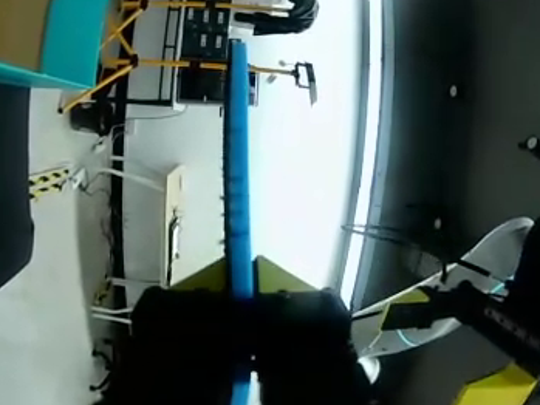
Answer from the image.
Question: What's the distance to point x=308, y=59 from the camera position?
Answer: Approx. 9.4 feet

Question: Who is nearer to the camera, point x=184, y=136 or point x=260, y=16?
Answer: Point x=260, y=16

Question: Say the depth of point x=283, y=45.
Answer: Approx. 9.2 feet

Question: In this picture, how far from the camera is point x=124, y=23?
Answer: Approx. 6.7 feet

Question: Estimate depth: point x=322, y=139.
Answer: Approx. 10.1 feet

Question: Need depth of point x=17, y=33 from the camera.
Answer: Approx. 1.4 feet

